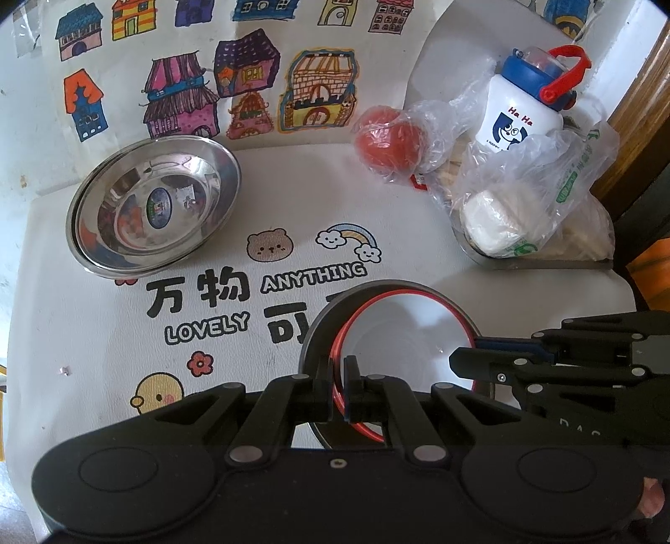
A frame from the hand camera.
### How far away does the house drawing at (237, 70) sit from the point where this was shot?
The house drawing at (237, 70) sits about 224 millimeters away.

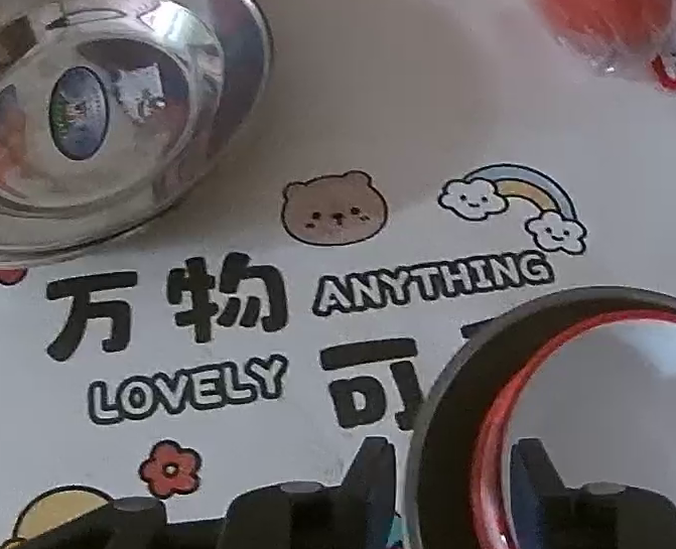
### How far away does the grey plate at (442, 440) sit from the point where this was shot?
The grey plate at (442, 440) sits about 178 millimeters away.

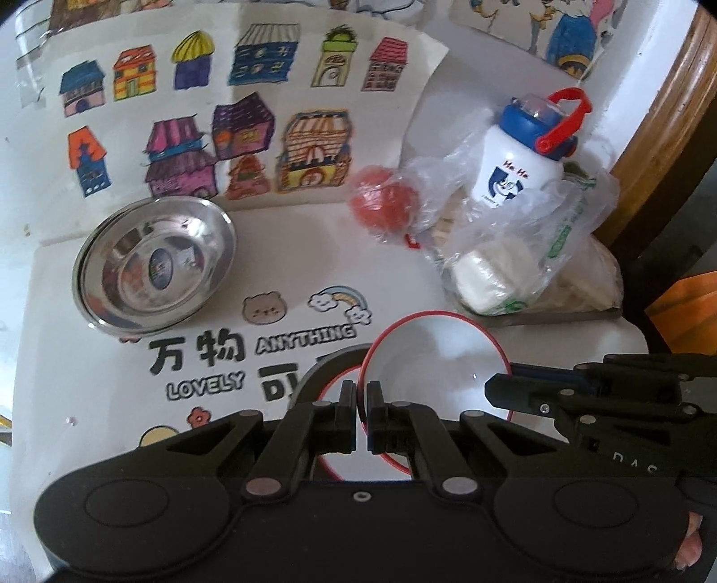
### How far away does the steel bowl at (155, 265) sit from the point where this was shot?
The steel bowl at (155, 265) sits about 275 millimeters away.

